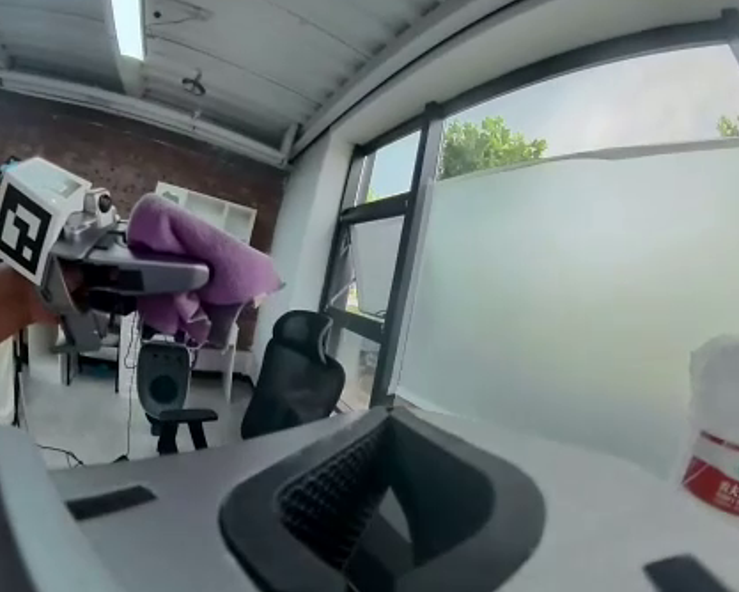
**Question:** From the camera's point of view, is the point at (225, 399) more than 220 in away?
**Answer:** Nope.

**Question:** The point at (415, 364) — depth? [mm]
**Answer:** 1211 mm.

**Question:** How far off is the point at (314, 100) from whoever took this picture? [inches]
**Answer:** 87 in.

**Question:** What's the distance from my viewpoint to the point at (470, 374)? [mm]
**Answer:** 953 mm.

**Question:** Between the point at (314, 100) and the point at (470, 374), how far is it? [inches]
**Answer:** 106 in.

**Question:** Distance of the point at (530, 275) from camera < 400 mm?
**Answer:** Nope.

